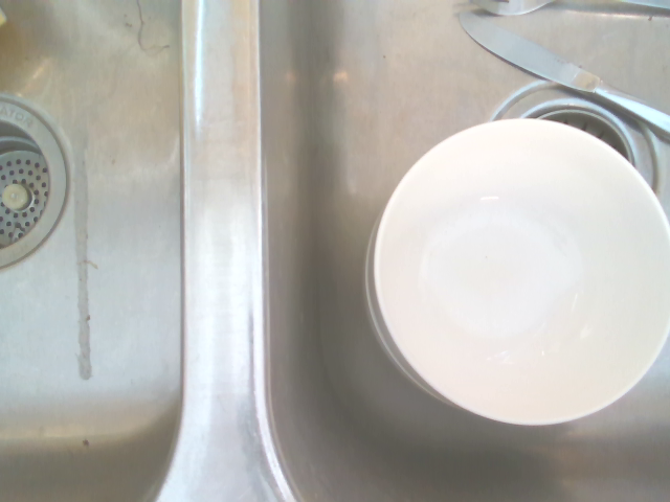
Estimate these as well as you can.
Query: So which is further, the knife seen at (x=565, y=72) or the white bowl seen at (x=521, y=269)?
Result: The knife, by depth.
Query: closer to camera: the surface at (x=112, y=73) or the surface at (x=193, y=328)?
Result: It's the surface at (x=193, y=328).
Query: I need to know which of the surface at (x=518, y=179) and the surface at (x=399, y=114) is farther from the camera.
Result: I think the surface at (x=399, y=114).
